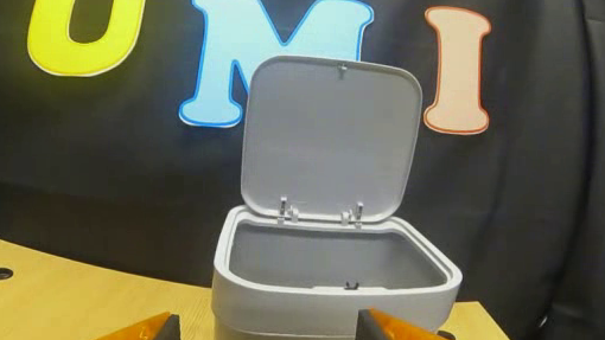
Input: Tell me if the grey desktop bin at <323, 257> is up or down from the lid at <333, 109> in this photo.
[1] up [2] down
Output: 2
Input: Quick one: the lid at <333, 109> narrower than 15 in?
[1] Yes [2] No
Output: 1
